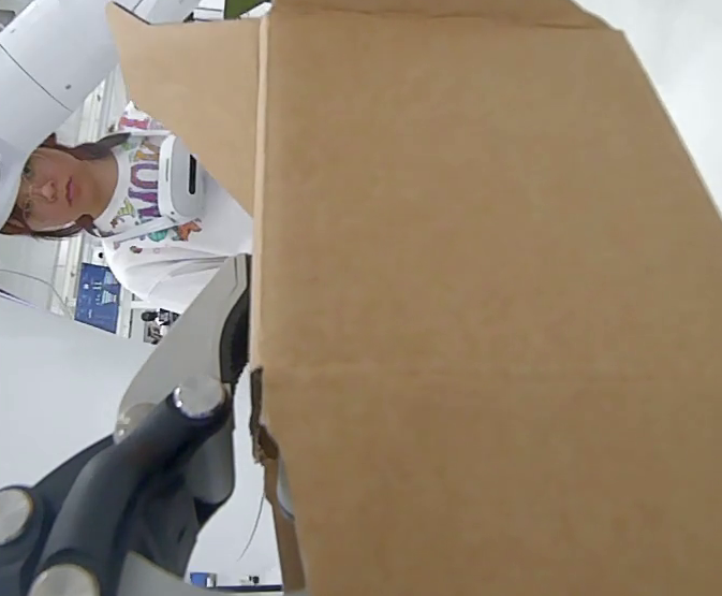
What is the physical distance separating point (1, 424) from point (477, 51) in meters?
0.39

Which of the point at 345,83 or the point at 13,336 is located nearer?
the point at 345,83

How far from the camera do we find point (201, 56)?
110 mm

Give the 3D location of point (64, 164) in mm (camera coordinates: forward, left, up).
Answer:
(736, 469, 211)

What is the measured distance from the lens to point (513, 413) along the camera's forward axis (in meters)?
0.07

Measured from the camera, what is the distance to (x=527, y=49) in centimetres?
10.3

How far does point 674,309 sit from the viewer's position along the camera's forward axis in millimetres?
81

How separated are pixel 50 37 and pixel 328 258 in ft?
1.41

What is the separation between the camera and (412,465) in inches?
2.53

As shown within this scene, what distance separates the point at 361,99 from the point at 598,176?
0.04 metres

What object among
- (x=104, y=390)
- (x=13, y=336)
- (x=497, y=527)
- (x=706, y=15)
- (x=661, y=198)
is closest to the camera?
(x=497, y=527)

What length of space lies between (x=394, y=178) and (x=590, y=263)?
0.03 meters

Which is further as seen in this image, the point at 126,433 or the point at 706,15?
the point at 706,15

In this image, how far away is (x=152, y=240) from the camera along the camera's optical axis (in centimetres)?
84.0

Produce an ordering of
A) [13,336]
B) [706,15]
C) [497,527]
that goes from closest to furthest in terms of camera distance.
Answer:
[497,527], [706,15], [13,336]

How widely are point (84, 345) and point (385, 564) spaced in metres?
0.41

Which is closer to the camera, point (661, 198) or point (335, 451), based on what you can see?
point (335, 451)

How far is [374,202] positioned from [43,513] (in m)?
0.07

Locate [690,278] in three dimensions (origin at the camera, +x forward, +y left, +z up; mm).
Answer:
(84, -50, 3)

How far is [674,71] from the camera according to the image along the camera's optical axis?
254 mm

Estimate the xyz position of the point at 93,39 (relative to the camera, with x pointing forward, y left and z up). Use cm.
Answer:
(37.1, 21.7, 21.2)

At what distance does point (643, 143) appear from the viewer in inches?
3.83

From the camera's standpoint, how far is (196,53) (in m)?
0.11
